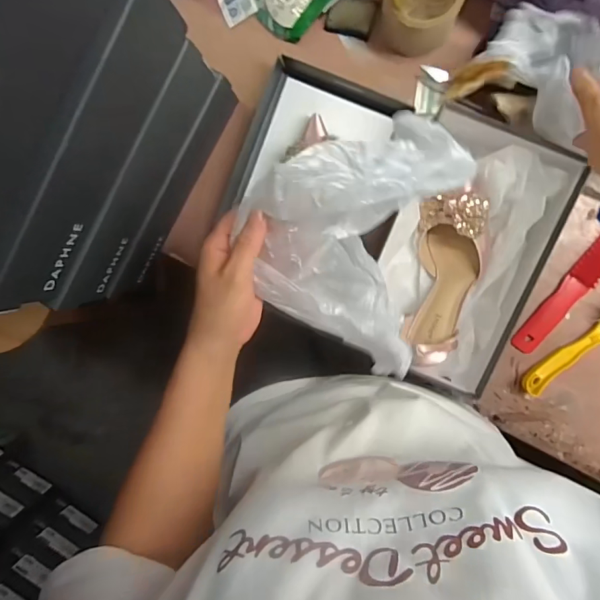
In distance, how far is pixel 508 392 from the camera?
0.613 meters

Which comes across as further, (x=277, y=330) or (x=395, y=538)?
(x=277, y=330)

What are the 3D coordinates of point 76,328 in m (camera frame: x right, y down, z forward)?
(-0.662, 0.085, 1.362)

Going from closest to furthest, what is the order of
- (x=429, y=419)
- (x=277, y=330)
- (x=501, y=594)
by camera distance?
(x=501, y=594), (x=429, y=419), (x=277, y=330)

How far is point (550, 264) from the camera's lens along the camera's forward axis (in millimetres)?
595

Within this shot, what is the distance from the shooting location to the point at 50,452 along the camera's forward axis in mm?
1427

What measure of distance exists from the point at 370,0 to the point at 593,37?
260 mm

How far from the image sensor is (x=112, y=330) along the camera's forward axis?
140.5cm

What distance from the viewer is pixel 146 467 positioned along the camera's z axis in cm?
37.0

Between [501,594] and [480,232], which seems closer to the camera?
[501,594]

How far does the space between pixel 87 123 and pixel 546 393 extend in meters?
0.615

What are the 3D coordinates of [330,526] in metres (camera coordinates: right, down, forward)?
(0.018, 0.135, 0.272)

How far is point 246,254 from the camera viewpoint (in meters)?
0.367

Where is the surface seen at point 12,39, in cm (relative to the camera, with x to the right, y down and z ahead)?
(-17.4, -15.8, 27.8)

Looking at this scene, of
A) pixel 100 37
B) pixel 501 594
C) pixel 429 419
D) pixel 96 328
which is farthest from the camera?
pixel 96 328

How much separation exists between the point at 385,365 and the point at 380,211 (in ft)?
0.498

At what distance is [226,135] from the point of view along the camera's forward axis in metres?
0.624

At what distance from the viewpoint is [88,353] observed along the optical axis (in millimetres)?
1400

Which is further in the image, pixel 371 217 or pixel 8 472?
pixel 8 472

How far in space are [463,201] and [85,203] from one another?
0.401 m

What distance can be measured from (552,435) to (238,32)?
0.676 meters

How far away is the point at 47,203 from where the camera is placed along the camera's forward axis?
37.2 centimetres

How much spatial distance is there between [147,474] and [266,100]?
18.65 inches
